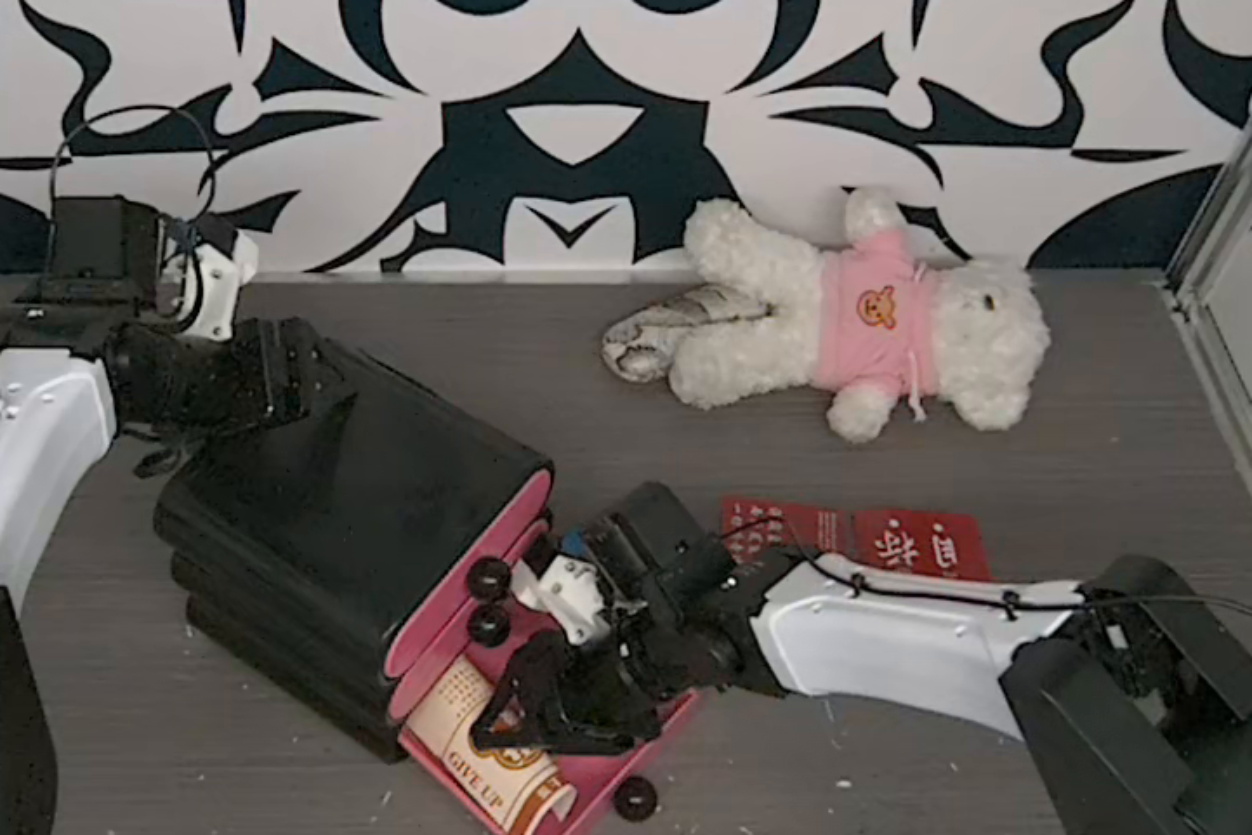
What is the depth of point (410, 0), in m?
1.050
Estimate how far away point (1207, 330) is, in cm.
126.4
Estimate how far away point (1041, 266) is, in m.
1.268
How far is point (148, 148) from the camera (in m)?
1.150
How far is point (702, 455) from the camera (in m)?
1.123
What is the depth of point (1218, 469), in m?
1.126
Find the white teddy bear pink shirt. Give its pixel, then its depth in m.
(888, 320), 1.093 m
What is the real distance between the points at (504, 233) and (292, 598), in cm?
52.0
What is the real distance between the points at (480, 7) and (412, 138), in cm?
14.6
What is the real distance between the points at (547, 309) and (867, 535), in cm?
35.8
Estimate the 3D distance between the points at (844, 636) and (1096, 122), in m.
0.705
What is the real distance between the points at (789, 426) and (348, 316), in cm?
42.4
